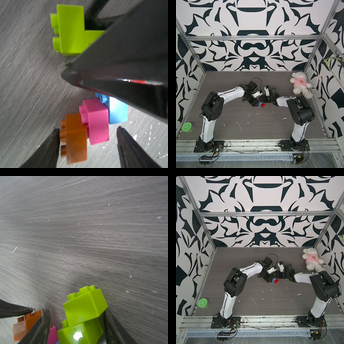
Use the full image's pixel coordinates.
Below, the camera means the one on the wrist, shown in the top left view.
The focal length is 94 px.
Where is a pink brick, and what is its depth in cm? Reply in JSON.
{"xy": [96, 120], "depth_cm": 8.2}
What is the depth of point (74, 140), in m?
0.080
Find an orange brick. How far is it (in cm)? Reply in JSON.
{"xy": [76, 139], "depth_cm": 8.1}
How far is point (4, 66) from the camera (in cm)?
8.9
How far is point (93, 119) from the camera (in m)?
0.082
